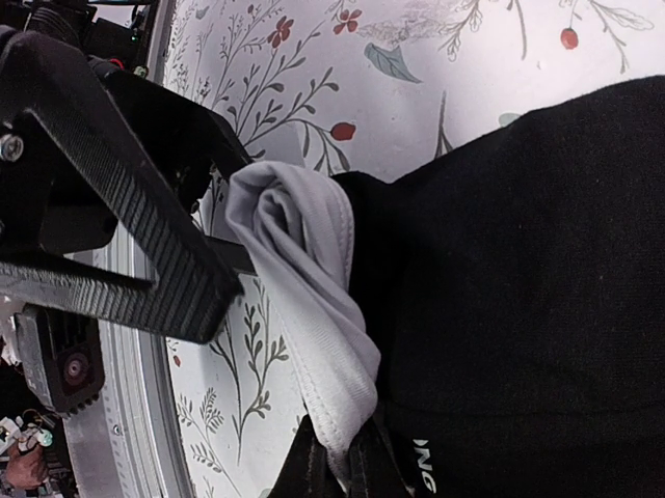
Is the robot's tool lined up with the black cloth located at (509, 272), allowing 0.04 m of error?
No.
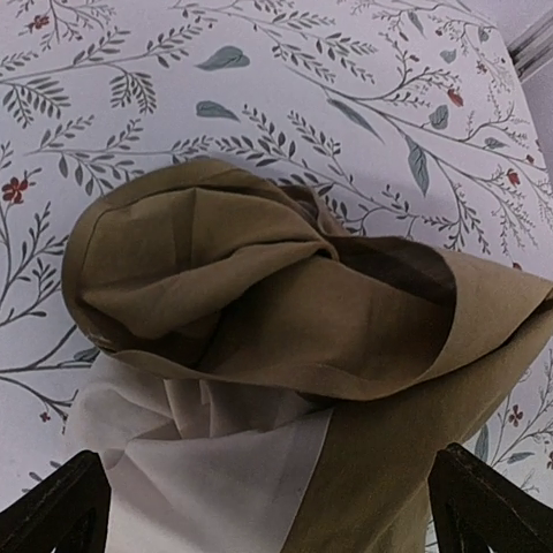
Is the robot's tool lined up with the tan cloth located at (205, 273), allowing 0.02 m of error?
No.
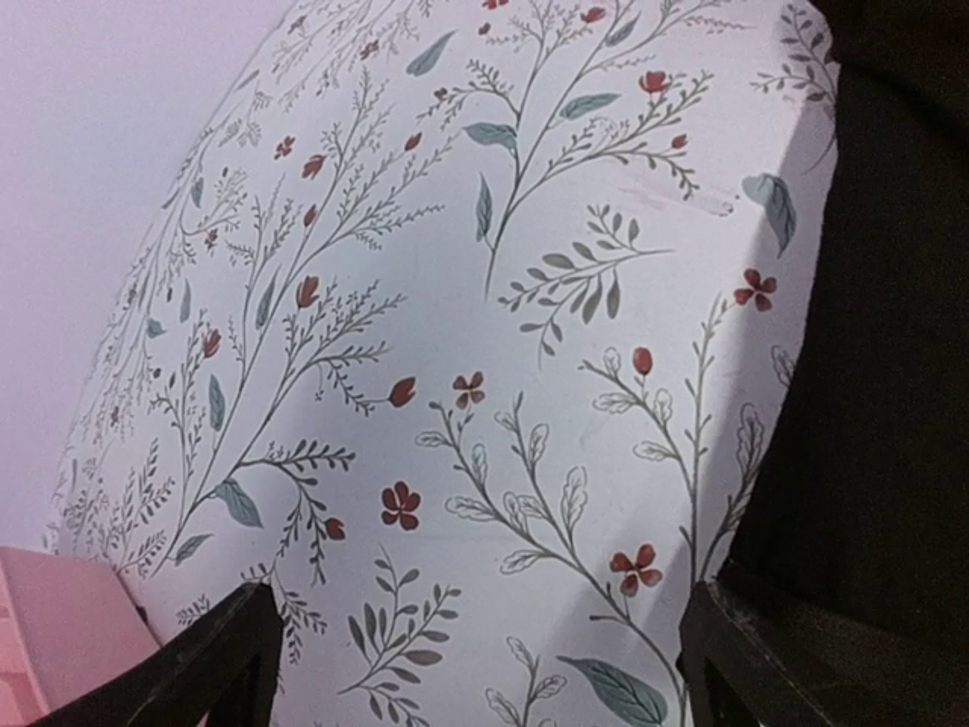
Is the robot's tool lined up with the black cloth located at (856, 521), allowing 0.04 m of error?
No.
